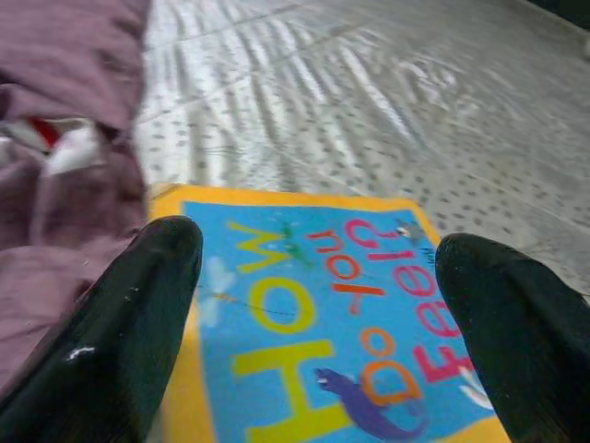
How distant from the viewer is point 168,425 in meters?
0.128

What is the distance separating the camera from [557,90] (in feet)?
1.990

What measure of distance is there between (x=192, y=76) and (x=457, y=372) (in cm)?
32.3

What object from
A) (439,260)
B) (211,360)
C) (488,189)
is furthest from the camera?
(488,189)

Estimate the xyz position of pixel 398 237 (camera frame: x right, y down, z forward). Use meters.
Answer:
(0.065, 0.011, 0.244)

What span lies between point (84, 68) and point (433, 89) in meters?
0.392

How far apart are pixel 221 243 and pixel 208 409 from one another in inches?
3.09

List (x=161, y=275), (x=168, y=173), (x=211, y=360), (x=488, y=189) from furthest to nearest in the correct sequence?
1. (x=488, y=189)
2. (x=168, y=173)
3. (x=211, y=360)
4. (x=161, y=275)

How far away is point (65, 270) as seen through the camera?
0.130 meters

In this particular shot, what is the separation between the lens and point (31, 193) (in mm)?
147

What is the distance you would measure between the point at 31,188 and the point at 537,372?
0.171 meters

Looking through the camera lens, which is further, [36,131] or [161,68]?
[161,68]

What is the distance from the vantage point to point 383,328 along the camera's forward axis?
0.184m

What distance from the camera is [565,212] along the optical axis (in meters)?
0.338

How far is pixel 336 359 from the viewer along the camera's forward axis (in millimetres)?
163

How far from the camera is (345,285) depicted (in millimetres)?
197

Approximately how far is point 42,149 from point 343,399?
161mm

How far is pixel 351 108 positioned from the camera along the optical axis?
1.252 feet

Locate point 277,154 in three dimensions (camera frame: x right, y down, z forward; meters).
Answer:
(-0.015, -0.052, 0.295)

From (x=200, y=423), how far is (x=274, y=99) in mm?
294

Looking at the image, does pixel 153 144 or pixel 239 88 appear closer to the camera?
pixel 153 144

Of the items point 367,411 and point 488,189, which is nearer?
point 367,411

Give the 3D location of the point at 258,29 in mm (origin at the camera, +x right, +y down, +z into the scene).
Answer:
(-50, -243, 478)
